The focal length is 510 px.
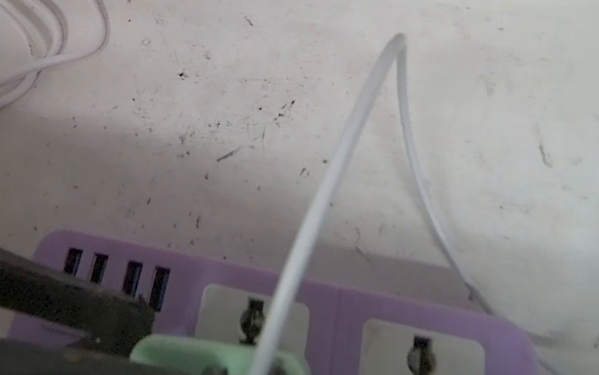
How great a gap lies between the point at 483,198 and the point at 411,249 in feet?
0.109

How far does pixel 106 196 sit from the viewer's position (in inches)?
8.14

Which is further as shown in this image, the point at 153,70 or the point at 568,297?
the point at 153,70

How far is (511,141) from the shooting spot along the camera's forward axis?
0.696ft

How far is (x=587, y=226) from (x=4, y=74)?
24.8cm

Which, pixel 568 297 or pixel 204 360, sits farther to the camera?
pixel 568 297

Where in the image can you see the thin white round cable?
[316,215]

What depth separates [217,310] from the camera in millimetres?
165

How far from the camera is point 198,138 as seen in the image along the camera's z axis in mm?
213

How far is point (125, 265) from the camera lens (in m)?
0.169

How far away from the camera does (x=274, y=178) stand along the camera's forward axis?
0.209 metres

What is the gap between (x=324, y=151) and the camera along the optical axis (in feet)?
0.695

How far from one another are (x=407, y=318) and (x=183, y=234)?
0.287 feet

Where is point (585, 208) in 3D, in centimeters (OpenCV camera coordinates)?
(10.2, 0.5, 20.5)

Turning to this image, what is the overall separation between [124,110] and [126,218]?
0.046 m

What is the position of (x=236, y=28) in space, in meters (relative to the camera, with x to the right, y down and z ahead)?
(-0.030, -0.069, 0.228)

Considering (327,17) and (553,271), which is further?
(327,17)

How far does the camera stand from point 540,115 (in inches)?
8.48
